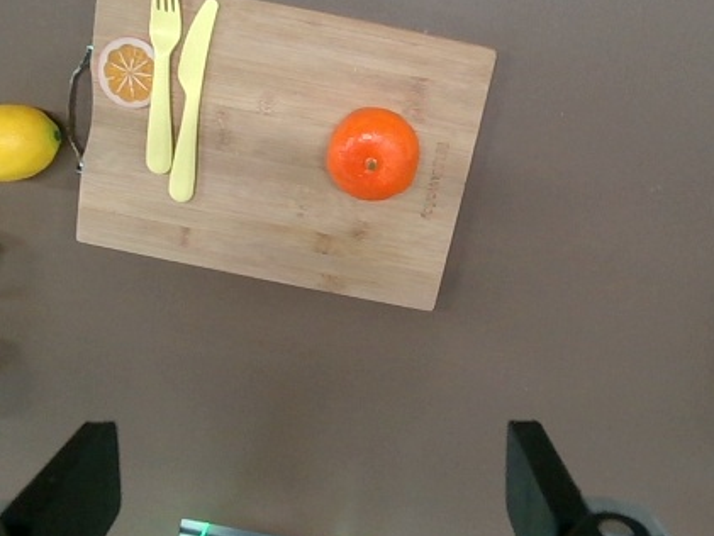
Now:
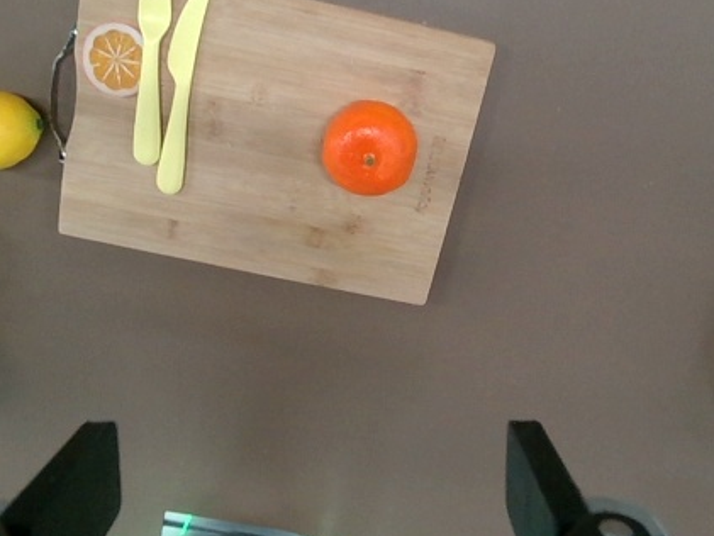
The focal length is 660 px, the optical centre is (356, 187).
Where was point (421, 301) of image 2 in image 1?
[429, 306]
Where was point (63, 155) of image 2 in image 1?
[80, 165]
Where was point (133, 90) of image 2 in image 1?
[145, 102]
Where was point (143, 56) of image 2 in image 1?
[155, 69]
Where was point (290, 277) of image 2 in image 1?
[299, 283]
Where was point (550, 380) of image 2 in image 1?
[562, 388]
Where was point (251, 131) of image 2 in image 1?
[259, 140]
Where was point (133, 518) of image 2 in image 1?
[149, 524]
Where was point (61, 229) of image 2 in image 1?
[79, 237]
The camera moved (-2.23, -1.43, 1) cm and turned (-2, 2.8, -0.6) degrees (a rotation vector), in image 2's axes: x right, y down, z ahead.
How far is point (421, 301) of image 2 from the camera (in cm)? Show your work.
Match in image 1: (429, 306)
Lens distortion: small
With the camera's turn undone = (429, 306) rotated by (2, -2.8, 0.6) degrees = (395, 282)
Disparity in x = 395 − 421 = -26 px
Pixels from centre = 395 − 356 = 39 px
Depth = (focal length × move right − pixels from centre × move ahead) / disparity = (660 × (-2.23) − 39 × 1) / (-26) = (-1471.8 − 39) / (-26) = -1510.8 / (-26) = 58.1 cm
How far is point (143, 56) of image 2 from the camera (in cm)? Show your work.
Match in image 1: (155, 69)
Lens distortion: small
With the camera's turn undone = (155, 69) rotated by (2, -2.8, 0.6) degrees = (119, 41)
Disparity in x = 119 − 143 = -24 px
Pixels from centre = 119 − 356 = -237 px
Depth = (focal length × move right − pixels from centre × move ahead) / disparity = (660 × (-2.23) − (-237) × 1) / (-24) = (-1471.8 − (-237)) / (-24) = -1234.8 / (-24) = 51.4 cm
